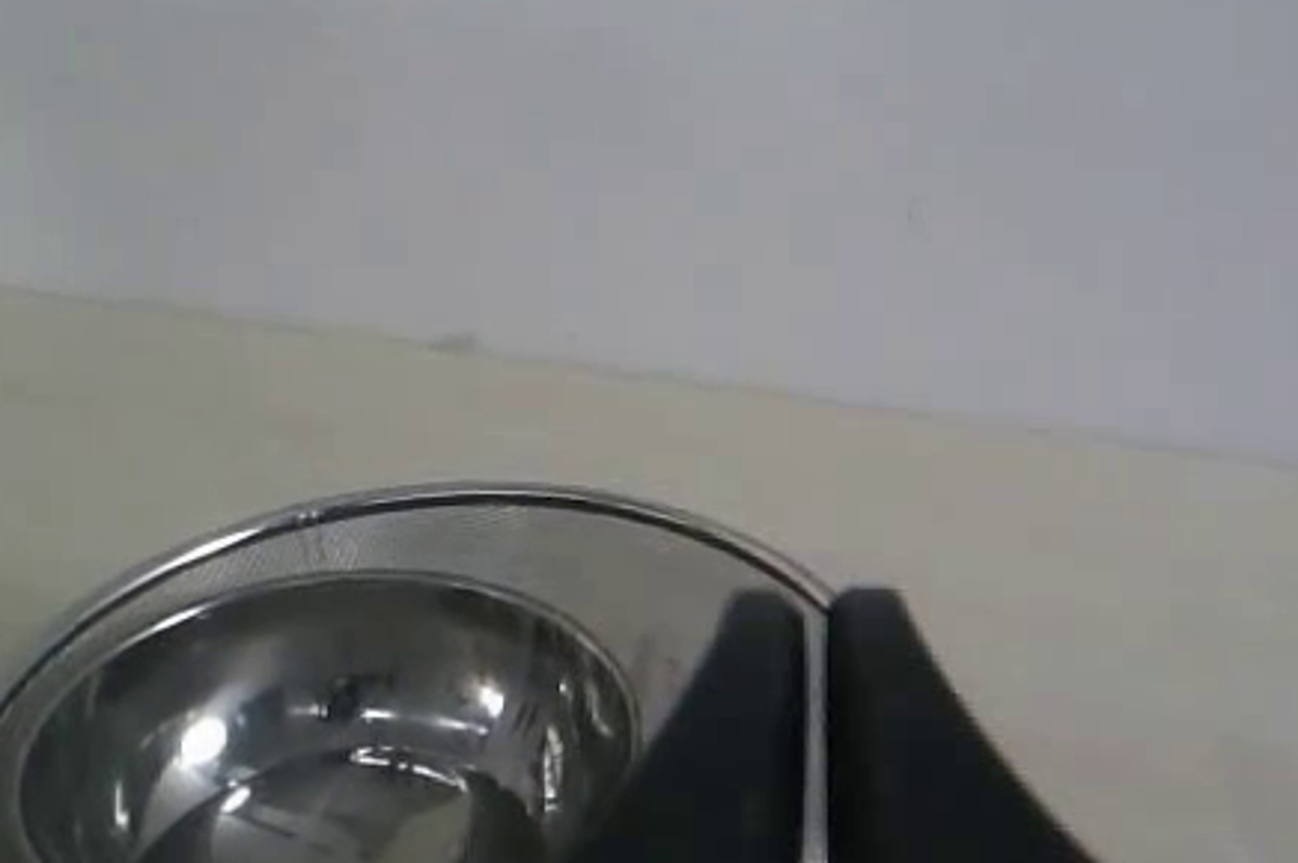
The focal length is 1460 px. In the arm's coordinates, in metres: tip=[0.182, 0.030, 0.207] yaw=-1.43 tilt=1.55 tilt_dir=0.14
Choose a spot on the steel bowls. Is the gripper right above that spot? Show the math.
Steel bowls: pixel (334, 751)
Spot straight below the gripper: below the image
Offset right in the image ≈ -0.098 m
Offset up in the image ≈ 0.185 m
Image right, in the arm's axes = (cos(yaw), sin(yaw)) = (cos(-1.43), sin(-1.43)) = (0.140, -0.990)
Image up, in the arm's axes = (-sin(yaw), cos(yaw)) = (0.990, 0.140)
Move = offset right × image right + offset up × image up = -0.098 × (0.140, -0.990) + 0.185 × (0.990, 0.140) = (0.169, 0.123) m
New position = tip + move = (0.182, 0.030) + (0.169, 0.123) = (0.351, 0.153) m
Length of the move = √(0.169² + 0.123²) = 0.209 m
Lined up (within 0.02 m)? 0.209 ≥ 0.02, so no
